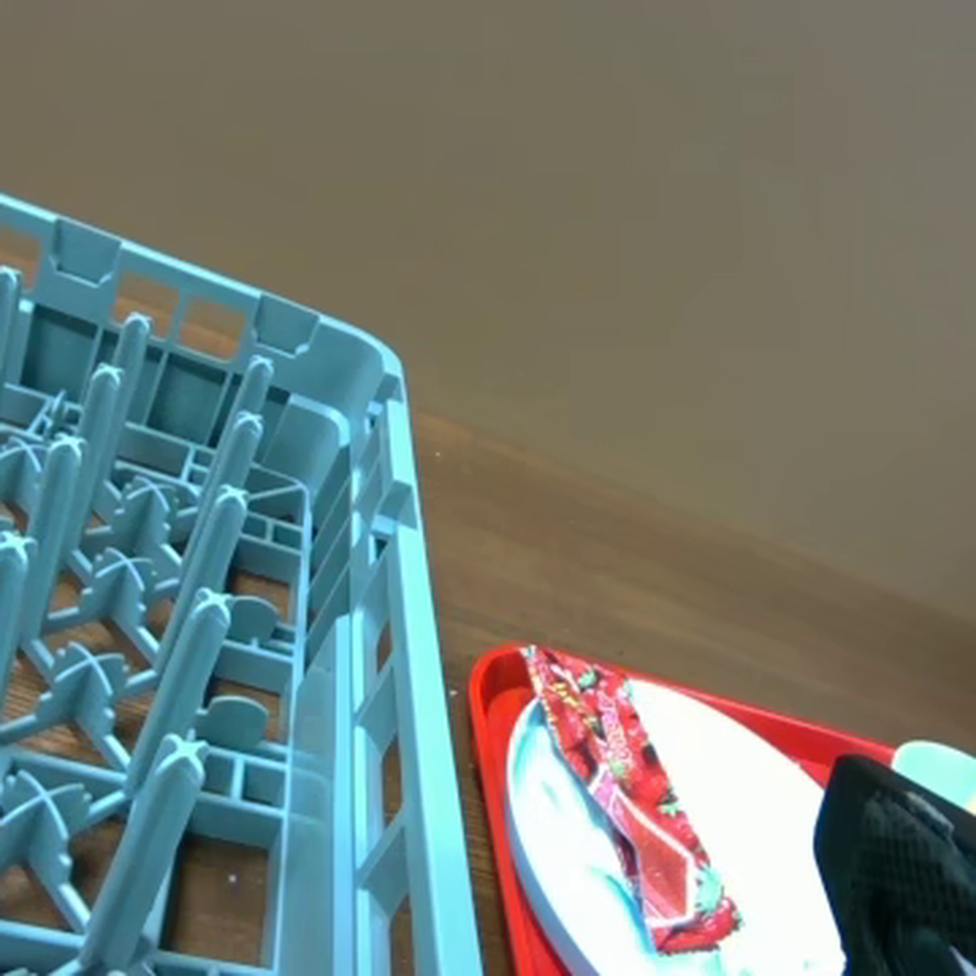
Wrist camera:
The gripper tips — how far from the plate at (749, 795)? Answer in centimeters. Reply in plain English.

32.6 cm from the fingertips.

Should the hand be moved left or right to match up with the red tray at (500, 692)? Reply in plain English.

Confirmed: right.

What is the projected distance from the fingertips to the red tray at (500, 692) along the approach direction? Answer in centimeters. Reply in plain English.

24.4 cm from the fingertips.

